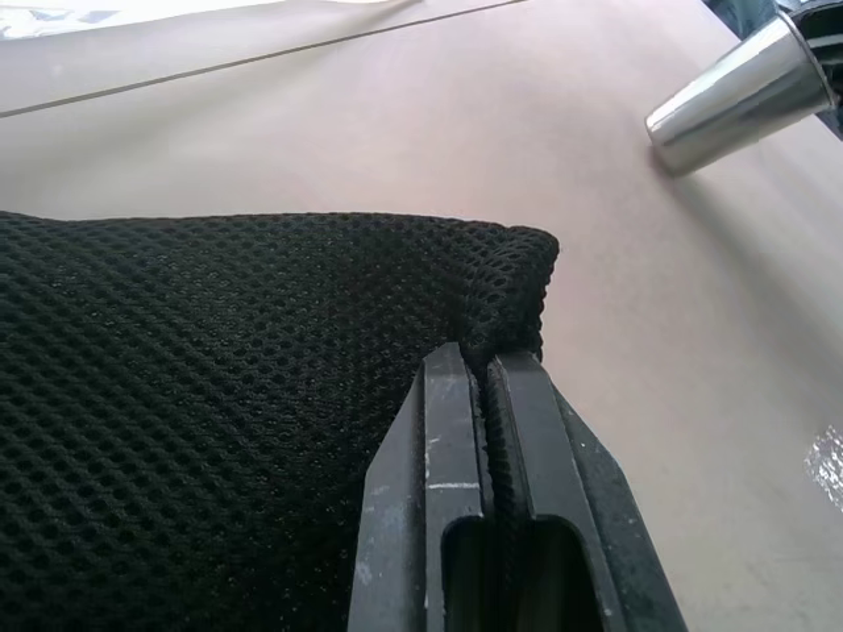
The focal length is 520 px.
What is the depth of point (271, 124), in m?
0.18
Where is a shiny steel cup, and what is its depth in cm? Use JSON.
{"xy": [768, 82], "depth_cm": 23.4}
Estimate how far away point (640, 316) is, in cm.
21.9
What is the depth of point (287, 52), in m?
0.21
